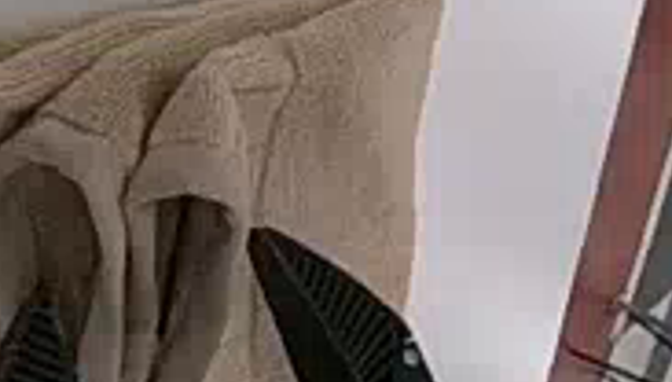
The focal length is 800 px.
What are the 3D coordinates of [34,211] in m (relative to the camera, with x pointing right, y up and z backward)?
(-0.085, -0.006, -0.215)

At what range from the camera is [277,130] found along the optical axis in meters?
0.262

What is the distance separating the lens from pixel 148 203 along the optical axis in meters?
0.218

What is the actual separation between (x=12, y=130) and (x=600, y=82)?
1.338ft

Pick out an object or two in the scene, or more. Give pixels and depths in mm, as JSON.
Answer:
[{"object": "towel", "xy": [343, 126], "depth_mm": 282}]

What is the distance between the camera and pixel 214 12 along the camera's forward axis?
0.241m

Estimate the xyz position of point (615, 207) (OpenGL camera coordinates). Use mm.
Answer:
(1035, -65, -3181)

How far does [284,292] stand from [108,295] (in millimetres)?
55

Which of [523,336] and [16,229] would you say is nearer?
[16,229]

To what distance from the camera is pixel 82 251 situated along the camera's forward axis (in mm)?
225

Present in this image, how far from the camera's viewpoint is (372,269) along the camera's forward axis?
331 mm

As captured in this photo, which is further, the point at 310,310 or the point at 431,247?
the point at 431,247

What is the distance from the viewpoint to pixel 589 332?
3571 mm

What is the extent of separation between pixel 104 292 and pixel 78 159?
1.62 inches

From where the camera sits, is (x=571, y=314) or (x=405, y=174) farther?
(x=571, y=314)

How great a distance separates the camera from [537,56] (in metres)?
0.450

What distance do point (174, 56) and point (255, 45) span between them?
0.085ft

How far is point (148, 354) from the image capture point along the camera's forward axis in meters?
0.247
